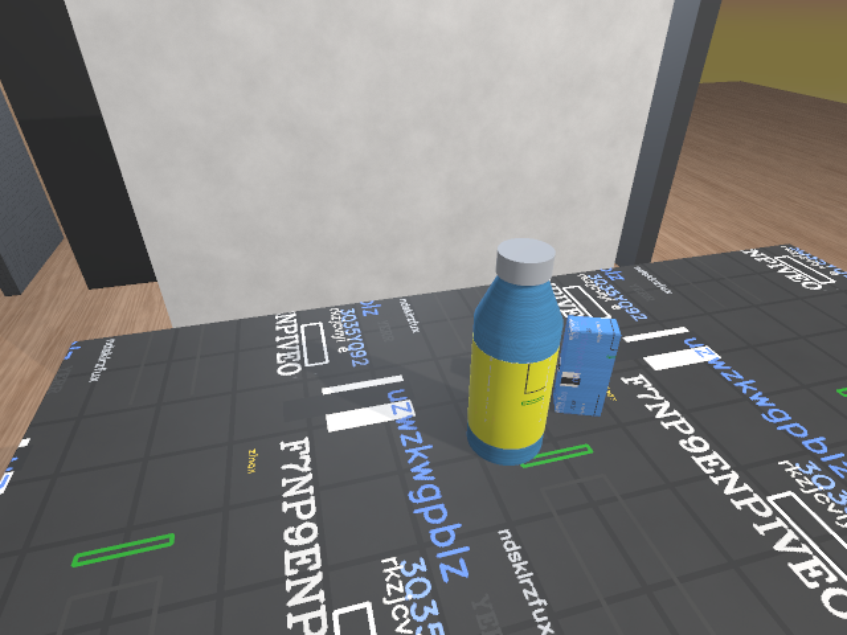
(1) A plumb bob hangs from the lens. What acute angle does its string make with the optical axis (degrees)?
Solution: roughly 56 degrees
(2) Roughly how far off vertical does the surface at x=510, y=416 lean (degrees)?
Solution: roughly 0 degrees
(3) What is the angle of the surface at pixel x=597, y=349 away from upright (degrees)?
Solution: roughly 0 degrees
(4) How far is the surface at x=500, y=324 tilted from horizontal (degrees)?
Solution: roughly 66 degrees
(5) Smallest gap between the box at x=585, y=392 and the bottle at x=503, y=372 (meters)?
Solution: roughly 0.02 m
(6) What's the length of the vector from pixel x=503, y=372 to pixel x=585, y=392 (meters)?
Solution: roughly 0.09 m
